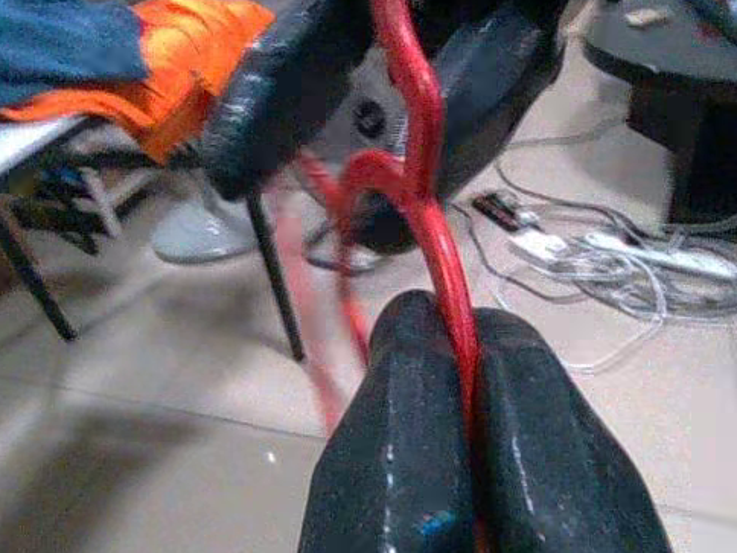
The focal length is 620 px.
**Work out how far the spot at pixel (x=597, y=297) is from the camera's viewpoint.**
1331 millimetres

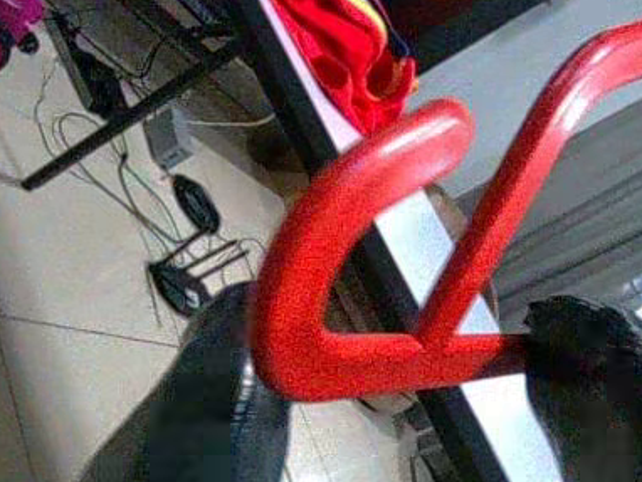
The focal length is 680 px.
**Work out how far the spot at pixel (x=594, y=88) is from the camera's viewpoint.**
69 millimetres

